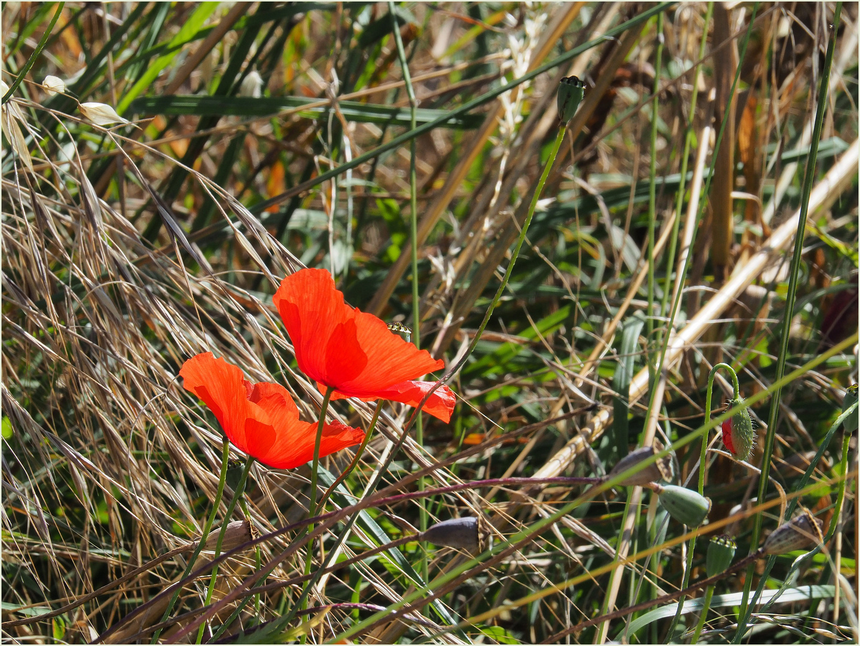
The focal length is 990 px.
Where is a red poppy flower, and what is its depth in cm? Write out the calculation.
Pixel: (354, 347)
Endpoints: (277, 292), (449, 416)
Apparent span = √((449 − 277)² + (416 − 292)²) = 212 px
True span ≈ 6.3 cm
Distance from the camera = focal length × true span / apparent span = 990 × 6.3 / 212 = 29.4 cm
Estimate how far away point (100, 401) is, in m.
0.37
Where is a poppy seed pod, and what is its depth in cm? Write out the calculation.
Pixel: (457, 533)
Endpoints: (420, 533), (484, 533)
Apparent span = 484 − 420 = 64 px
True span ≈ 1.8 cm
Distance from the camera = focal length × true span / apparent span = 990 × 1.8 / 64 = 27.8 cm
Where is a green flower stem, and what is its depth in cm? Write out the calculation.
Pixel: (702, 479)
Endpoints: (668, 639), (722, 363)
Apparent span = √((722 − 668)² + (639 − 363)²) = 281 px
True span ≈ 9.0 cm
Distance from the camera = focal length × true span / apparent span = 990 × 9.0 / 281 = 31.7 cm
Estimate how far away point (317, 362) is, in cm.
29.8
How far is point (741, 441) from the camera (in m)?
0.32
